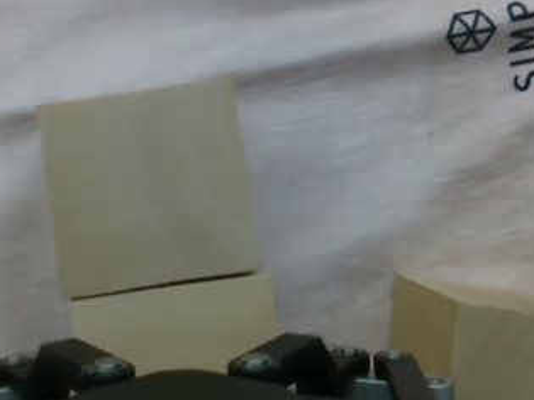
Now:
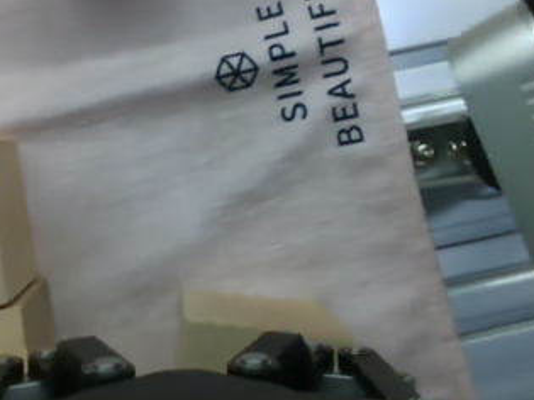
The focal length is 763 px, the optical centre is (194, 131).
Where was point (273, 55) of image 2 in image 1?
[513, 14]
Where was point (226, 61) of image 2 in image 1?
[459, 19]
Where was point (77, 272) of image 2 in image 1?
[279, 247]
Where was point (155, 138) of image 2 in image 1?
[371, 101]
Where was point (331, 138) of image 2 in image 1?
out of view
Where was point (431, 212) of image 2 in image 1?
out of view
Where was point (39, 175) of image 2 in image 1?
[242, 136]
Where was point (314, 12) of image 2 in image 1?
out of view
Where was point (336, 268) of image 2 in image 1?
out of view
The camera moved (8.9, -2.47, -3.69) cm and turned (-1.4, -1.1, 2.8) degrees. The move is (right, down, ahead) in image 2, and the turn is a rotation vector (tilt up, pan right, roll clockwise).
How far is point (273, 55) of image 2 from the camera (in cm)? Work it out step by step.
In image 1: (513, 14)
Lens distortion: small
Without the rotation = (513, 14) rotated by (1.4, 1.1, -2.8) degrees = (525, -22)
Parallax in x = 525 - 273 = 252 px
Pixels from centre = 525 - 194 = 331 px
Depth = (focal length * move right - pixels from centre * move ahead) / parallax = (763 * 8.9 - 331 * (-3.69)) / 252 = (6790.7 - (-1221.39)) / 252 = 8012.09 / 252 = 31.8 cm
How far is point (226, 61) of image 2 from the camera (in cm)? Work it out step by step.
In image 1: (459, 19)
Lens distortion: small
Without the rotation = (459, 19) rotated by (1.4, 1.1, -2.8) degrees = (470, -14)
Parallax in x = 470 - 226 = 244 px
Pixels from centre = 470 - 194 = 276 px
Depth = (focal length * move right - pixels from centre * move ahead) / parallax = (763 * 8.9 - 276 * (-3.69)) / 244 = (6790.7 - (-1018.44)) / 244 = 7809.14 / 244 = 32.0 cm
